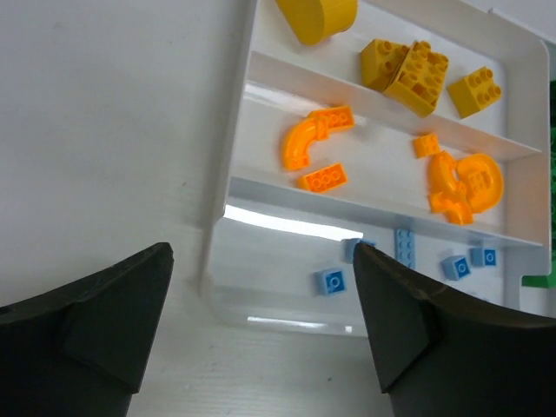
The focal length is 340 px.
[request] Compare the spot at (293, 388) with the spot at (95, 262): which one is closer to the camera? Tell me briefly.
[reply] It's the spot at (95, 262).
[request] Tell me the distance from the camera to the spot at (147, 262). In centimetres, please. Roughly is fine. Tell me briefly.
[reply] I'd say 12 centimetres.
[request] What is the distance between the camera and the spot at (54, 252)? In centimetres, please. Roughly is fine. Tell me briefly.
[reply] Its depth is about 18 centimetres.
